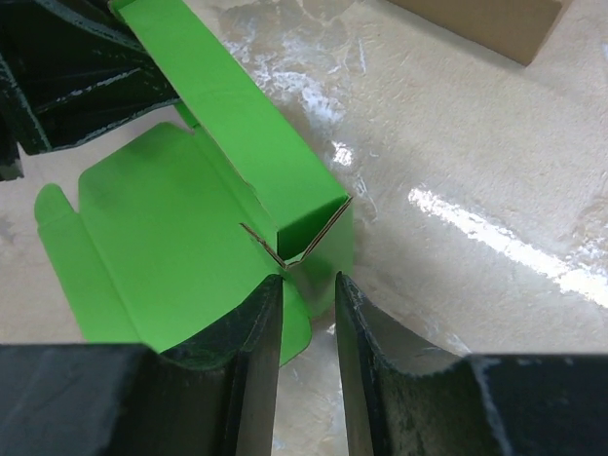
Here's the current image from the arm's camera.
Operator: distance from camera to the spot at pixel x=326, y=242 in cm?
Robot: 12.8
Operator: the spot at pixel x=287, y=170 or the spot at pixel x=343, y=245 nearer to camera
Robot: spot at pixel x=287, y=170
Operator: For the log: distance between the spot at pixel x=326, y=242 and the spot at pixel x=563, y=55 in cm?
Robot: 15.3
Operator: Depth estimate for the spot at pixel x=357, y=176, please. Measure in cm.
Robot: 20.3
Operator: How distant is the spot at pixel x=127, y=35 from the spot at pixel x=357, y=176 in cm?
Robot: 12.2
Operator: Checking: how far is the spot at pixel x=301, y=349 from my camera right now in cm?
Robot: 17.9
